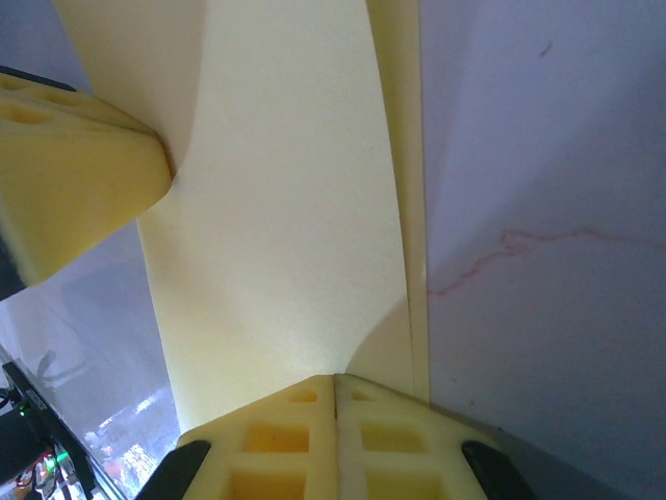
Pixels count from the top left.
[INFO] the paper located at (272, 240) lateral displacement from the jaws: left 1.4 cm
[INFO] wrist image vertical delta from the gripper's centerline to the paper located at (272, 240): up 3.4 cm
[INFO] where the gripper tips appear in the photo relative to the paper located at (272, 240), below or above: below
